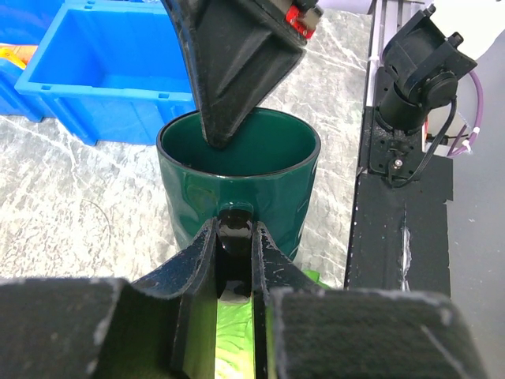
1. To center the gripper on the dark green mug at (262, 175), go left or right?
Right
